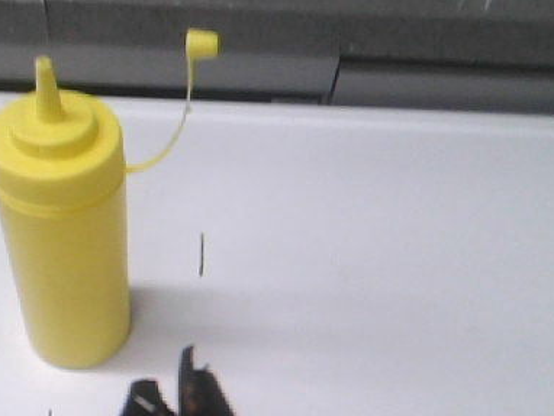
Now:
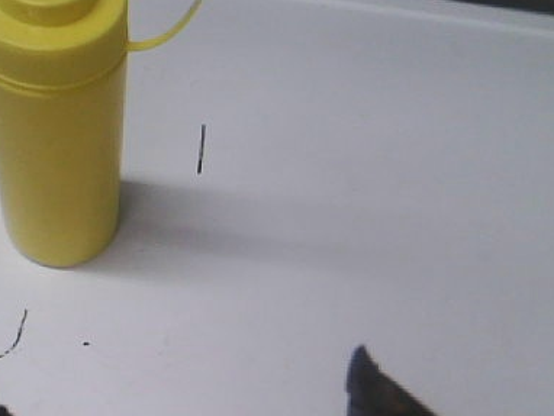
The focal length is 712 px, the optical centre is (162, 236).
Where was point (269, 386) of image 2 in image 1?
out of view
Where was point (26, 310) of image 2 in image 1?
[51, 411]
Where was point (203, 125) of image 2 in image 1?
[202, 233]
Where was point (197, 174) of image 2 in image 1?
[200, 277]
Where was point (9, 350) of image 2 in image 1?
out of view
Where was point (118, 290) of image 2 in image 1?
hidden
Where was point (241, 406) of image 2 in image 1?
out of view
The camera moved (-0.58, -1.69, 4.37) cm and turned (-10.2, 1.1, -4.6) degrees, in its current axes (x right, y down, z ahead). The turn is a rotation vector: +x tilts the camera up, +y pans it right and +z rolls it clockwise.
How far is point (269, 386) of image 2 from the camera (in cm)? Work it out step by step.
In image 1: out of view, so can't triangulate
Depth ≈ 36.3 cm
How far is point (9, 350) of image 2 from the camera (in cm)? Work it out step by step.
In image 1: out of view, so can't triangulate
Depth ≈ 36.2 cm
